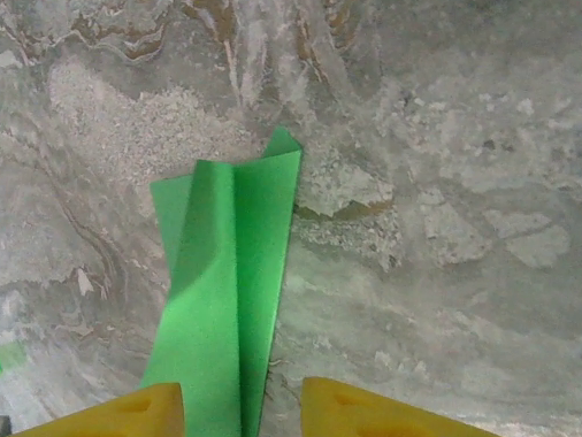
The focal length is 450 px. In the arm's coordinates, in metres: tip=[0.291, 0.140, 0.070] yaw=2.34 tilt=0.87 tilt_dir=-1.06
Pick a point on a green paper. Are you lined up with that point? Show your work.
Green paper: at (224, 214)
Where the gripper would land if lowered vertically: (387, 320)
Error right in the image ≈ -0.061 m
Error up in the image ≈ 0.023 m
Image right, in the arm's axes = (cos(yaw), sin(yaw)) = (cos(2.34), sin(2.34)) = (-0.696, 0.718)
Image up, in the arm's axes = (-sin(yaw), cos(yaw)) = (-0.718, -0.696)
Move = error right · image right + error up · image up = -0.061 · (-0.696, 0.718) + 0.023 · (-0.718, -0.696) = (0.026, -0.060) m
Target = tip + move = (0.291, 0.140) + (0.026, -0.060) = (0.317, 0.080) m
Length of the move = √(0.026² + (-0.060)²) = 0.065 m
Lined up (within 0.02 m)? 0.065 ≥ 0.02, so no
